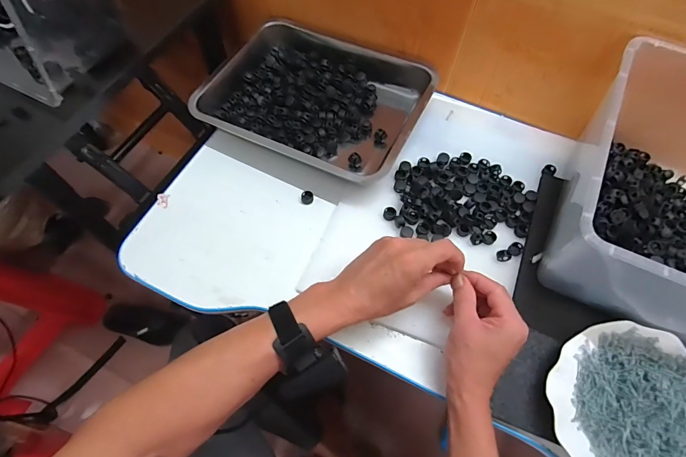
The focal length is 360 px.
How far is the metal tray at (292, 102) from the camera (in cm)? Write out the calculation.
Opposite edges: (224, 63), (408, 137)
Actual size: about 30.3 cm
Size in pixels = sqrt((408 - 224)^2 + (137 - 63)^2) = 198 px
Distance = focal length * actual size / size in pixels = 360 * 30.3 / 198 = 55.1 cm
